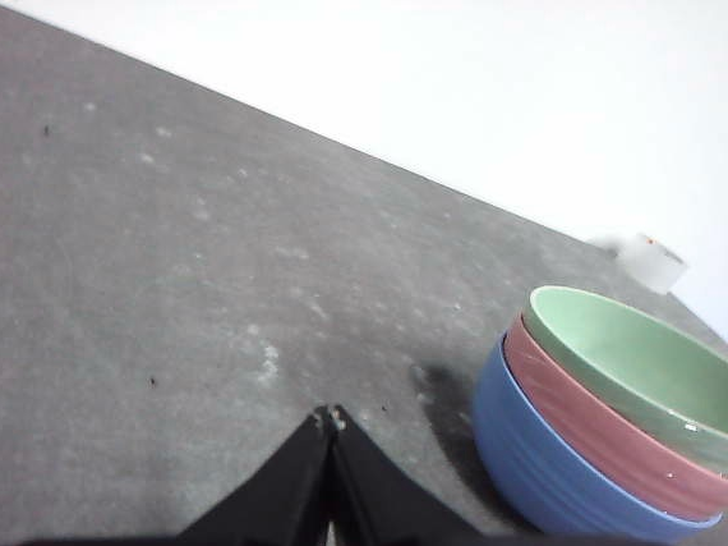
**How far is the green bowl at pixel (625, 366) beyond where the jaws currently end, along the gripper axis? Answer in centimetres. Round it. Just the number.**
24

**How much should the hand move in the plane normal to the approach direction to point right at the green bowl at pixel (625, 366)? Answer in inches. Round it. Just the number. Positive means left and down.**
(-8, 4)

